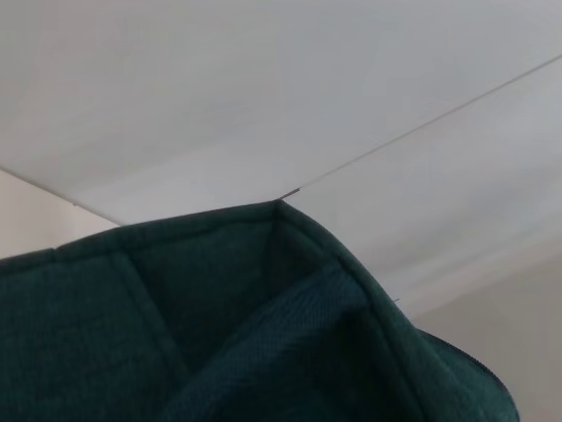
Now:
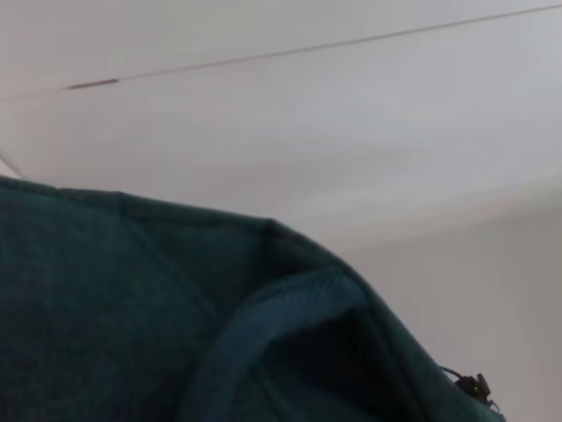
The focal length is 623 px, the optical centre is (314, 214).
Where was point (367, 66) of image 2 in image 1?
[528, 100]
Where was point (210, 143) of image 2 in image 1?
[393, 209]
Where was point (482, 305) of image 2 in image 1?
out of view
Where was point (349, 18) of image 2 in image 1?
[496, 72]
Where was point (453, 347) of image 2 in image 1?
out of view
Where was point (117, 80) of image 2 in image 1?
[299, 188]
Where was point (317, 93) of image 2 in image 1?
[483, 139]
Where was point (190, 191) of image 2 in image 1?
[385, 251]
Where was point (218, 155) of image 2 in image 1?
[403, 216]
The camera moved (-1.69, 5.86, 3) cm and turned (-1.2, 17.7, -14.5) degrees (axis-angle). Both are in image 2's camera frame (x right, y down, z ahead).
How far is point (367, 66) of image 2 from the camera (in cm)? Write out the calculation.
In image 1: (528, 100)
Lens distortion: small
Without the rotation = (528, 100) rotated by (1.2, -17.7, 14.5) degrees = (352, 124)
Parallax in y = 124 - 66 = 58 px
Pixels from centre = 124 - 214 = -90 px
Depth = (focal length × move down - pixels from centre × move ahead) / parallax = (623 × 5.86 - (-90) × 3) / 58 = (3650.78 - (-270)) / 58 = 3920.78 / 58 = 67.6 cm
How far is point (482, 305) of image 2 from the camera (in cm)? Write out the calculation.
In image 1: out of view, so can't triangulate
Depth ≈ 177.7 cm
